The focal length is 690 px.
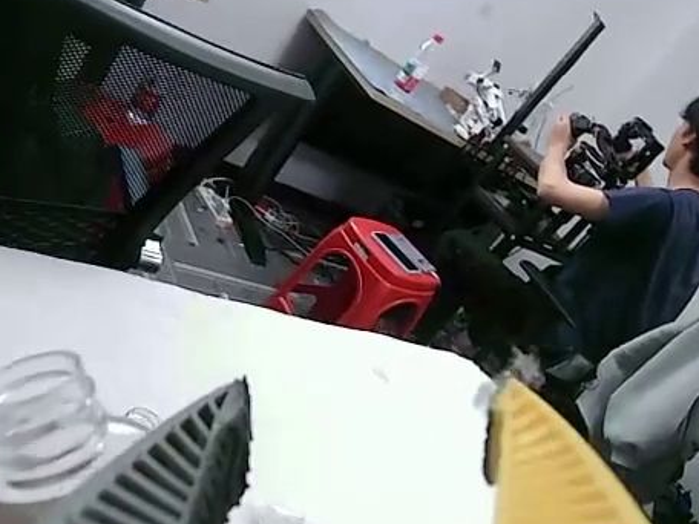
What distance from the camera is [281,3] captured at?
2312mm

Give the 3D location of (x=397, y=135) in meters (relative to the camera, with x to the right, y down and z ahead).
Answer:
(0.185, -0.486, 2.659)

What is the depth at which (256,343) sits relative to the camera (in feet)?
1.995

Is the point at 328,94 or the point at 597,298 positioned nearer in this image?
the point at 597,298

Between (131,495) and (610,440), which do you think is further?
(610,440)

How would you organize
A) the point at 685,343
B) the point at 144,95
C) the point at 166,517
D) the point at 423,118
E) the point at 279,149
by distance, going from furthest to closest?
the point at 279,149, the point at 423,118, the point at 685,343, the point at 144,95, the point at 166,517

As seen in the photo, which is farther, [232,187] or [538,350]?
[232,187]

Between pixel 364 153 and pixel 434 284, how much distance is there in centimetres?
94.6

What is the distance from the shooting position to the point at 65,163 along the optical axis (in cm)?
70.3

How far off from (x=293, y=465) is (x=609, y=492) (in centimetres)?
44.2

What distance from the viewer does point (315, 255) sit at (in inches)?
76.61

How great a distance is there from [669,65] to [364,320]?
5.693 feet

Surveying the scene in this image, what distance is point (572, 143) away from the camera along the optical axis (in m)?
1.805

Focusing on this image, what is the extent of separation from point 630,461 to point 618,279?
1.378 feet

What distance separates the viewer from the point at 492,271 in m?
1.921

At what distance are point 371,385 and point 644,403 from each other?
1.154 meters

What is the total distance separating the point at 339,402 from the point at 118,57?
361 millimetres

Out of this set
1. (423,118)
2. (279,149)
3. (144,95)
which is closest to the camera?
(144,95)

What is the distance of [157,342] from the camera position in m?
0.536

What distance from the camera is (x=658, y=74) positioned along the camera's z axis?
2743 millimetres

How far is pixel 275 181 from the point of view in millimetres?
2757

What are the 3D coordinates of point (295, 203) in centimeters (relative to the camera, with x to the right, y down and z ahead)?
(-22.1, -24.0, 279.0)

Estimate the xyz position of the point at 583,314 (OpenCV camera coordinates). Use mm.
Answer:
(566, 128, 1722)
